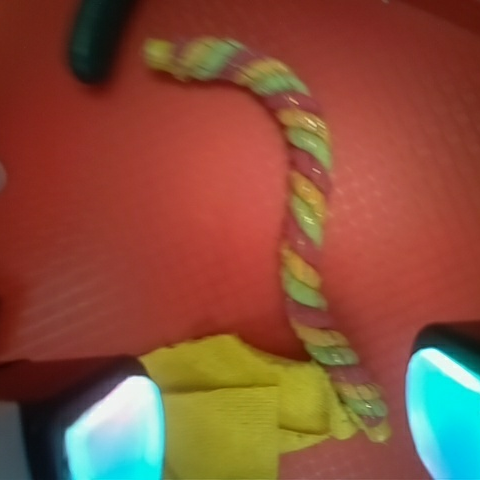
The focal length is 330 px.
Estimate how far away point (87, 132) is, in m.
0.157
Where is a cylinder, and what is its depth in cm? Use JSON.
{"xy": [96, 41], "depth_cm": 13.8}
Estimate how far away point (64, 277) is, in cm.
16.2
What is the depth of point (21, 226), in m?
0.160
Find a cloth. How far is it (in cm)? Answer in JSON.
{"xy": [226, 405], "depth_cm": 15.2}
